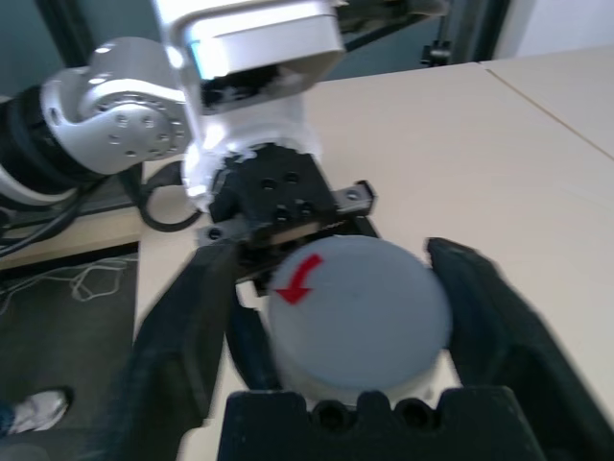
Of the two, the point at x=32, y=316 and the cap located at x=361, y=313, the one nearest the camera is the cap located at x=361, y=313.
